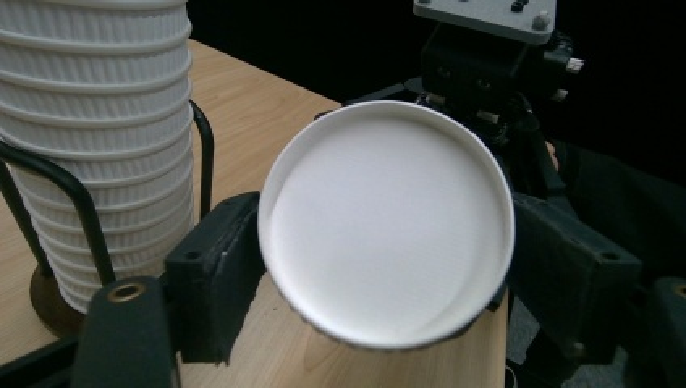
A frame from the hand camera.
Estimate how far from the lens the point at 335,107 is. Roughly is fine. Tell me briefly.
Maybe 54 cm.
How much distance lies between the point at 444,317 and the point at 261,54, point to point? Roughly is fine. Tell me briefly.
Straight line: 75 cm.
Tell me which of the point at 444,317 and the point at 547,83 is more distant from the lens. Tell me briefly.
the point at 547,83
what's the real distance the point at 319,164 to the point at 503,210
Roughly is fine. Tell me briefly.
That's roughly 4 cm.
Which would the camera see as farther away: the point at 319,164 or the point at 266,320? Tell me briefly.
The point at 266,320, by depth.
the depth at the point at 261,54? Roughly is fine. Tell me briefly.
Somewhere near 72 cm.
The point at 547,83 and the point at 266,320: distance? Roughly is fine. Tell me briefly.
Roughly 22 cm in a straight line.
